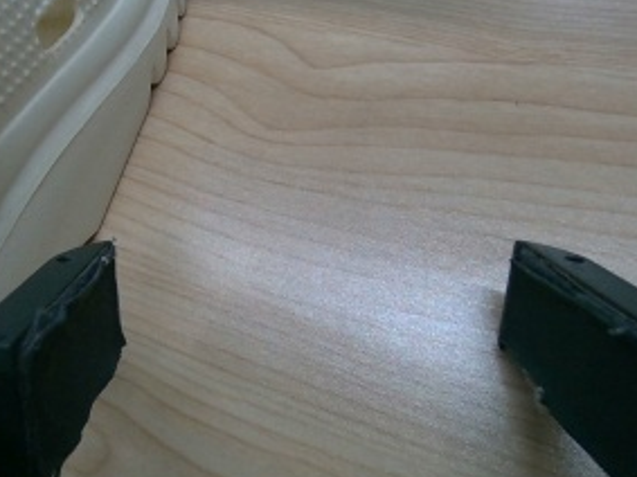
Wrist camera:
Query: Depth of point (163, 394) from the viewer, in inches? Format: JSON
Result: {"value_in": 4.7}
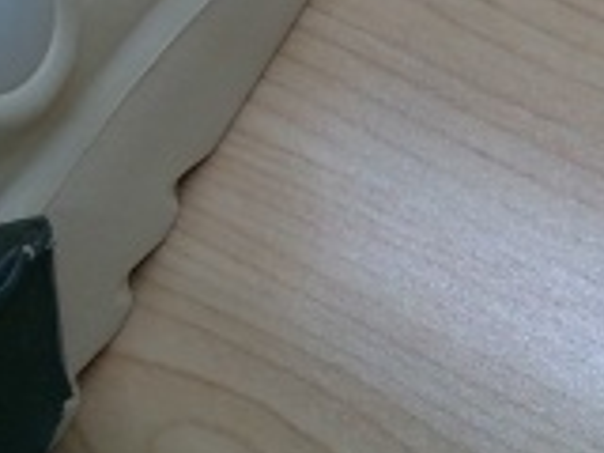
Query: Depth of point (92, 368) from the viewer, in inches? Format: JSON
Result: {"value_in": 5.2}
